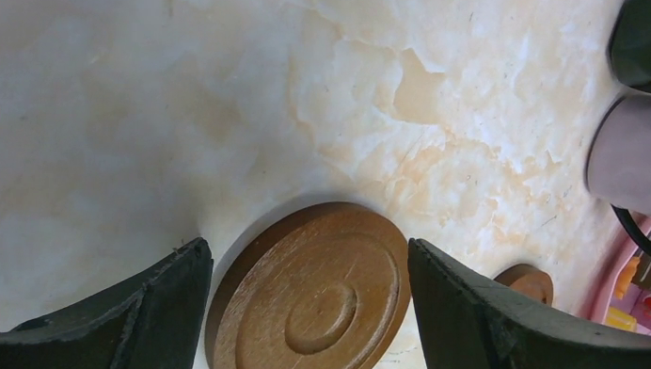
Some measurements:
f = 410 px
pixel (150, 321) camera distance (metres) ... 0.091
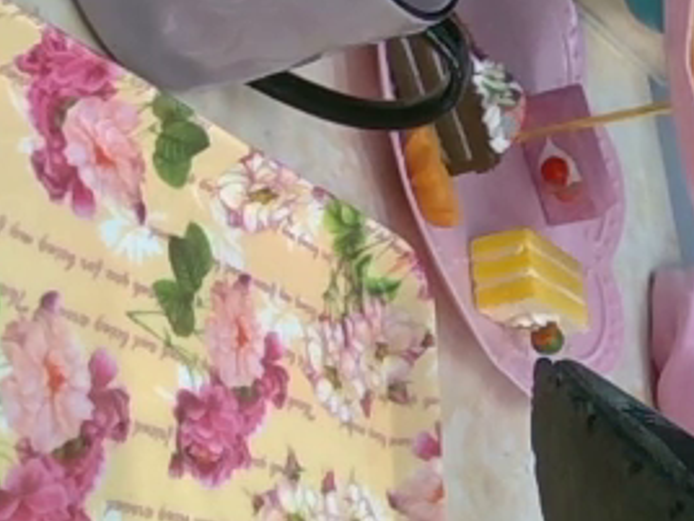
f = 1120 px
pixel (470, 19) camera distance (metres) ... 0.530
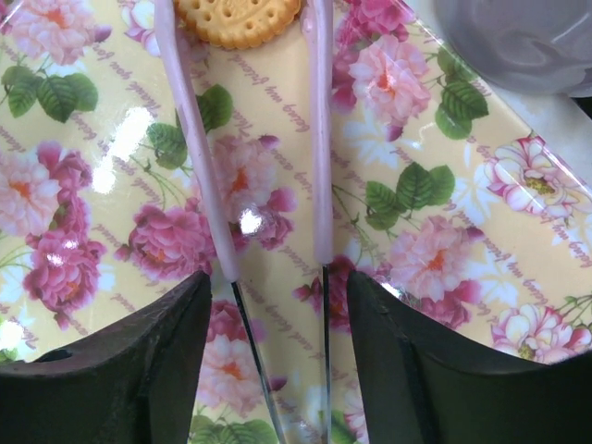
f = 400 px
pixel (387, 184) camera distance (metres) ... 0.152
